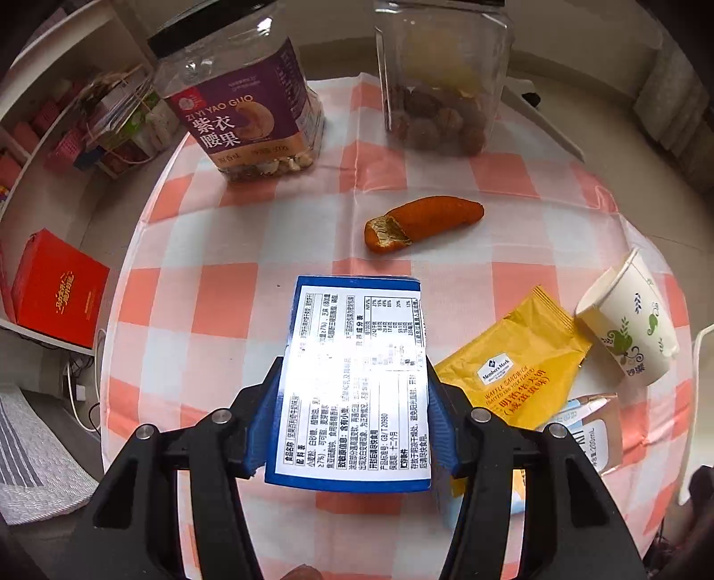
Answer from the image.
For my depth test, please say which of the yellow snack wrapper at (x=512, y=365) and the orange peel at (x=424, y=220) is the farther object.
The orange peel is further.
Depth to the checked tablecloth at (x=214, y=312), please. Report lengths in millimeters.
It's 189 millimeters away.
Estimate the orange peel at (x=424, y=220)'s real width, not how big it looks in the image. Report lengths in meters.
0.03 meters, roughly.
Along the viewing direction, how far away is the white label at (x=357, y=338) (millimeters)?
109 millimeters or so.
